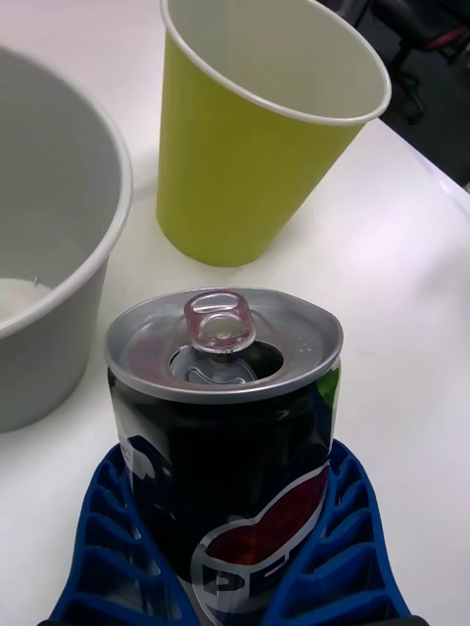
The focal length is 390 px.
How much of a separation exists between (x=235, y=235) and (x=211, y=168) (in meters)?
0.091

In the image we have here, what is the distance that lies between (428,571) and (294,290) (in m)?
0.326

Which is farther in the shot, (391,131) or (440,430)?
(391,131)

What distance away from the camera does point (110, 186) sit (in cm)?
21.9

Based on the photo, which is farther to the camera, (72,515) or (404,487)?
(404,487)

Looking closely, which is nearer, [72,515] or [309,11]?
[72,515]

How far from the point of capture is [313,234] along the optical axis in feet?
1.797

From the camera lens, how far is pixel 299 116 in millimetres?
270

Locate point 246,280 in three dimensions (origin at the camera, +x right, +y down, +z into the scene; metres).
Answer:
(0.016, -0.043, 0.476)

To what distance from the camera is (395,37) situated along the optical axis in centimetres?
273.1

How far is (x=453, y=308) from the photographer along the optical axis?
22.01 inches

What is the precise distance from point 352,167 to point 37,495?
24.93 inches

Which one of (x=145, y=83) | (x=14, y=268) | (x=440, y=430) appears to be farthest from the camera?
(x=145, y=83)

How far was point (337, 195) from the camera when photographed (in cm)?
60.3

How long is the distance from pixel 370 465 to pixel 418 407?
0.344ft

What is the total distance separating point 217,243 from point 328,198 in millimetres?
254

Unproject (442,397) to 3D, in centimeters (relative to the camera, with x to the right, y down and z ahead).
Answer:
(26.1, 10.3, 47.8)

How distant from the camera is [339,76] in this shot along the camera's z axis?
38.9 centimetres

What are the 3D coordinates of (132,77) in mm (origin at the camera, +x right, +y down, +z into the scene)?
(-158, -372, 597)

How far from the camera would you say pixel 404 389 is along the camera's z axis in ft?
1.532

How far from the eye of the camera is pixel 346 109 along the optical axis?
38.5 cm

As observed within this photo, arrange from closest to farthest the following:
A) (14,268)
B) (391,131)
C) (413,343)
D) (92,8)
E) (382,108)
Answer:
(382,108) → (14,268) → (413,343) → (92,8) → (391,131)

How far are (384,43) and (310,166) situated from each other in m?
3.167
